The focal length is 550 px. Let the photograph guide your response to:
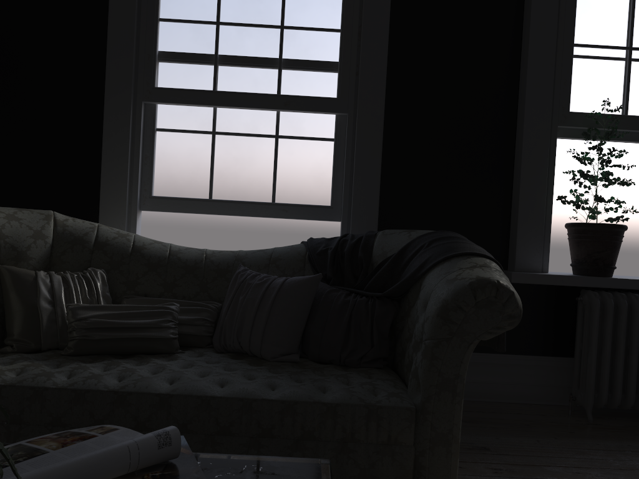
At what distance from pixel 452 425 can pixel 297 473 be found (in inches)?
45.6

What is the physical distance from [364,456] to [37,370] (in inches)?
54.4

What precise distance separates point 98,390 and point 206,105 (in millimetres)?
2135

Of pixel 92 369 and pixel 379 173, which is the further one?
pixel 379 173

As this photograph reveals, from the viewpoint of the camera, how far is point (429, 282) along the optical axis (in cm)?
247

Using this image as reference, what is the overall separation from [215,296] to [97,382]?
3.17 ft

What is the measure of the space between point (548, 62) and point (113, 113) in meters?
2.89

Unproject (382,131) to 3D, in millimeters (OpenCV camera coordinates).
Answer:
(419, -786, 3661)

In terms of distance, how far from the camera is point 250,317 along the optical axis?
2748 millimetres

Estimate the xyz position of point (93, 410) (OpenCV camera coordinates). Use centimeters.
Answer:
(-88, 63, 216)

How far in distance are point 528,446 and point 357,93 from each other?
2389 mm

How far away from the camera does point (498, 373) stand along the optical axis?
3826mm

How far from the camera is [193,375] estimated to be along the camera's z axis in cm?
236

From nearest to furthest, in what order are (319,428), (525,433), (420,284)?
(319,428) → (420,284) → (525,433)

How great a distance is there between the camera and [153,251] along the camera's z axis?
318 cm

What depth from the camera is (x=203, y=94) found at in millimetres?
3666

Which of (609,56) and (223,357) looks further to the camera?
(609,56)

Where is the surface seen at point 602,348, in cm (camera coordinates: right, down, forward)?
(179, 62, 350)

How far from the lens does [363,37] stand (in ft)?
12.0

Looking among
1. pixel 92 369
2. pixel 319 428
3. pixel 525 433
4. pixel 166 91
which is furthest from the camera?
pixel 166 91

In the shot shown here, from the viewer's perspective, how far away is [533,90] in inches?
144

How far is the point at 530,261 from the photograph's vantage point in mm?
3694

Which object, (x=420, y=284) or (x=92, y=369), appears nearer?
(x=92, y=369)
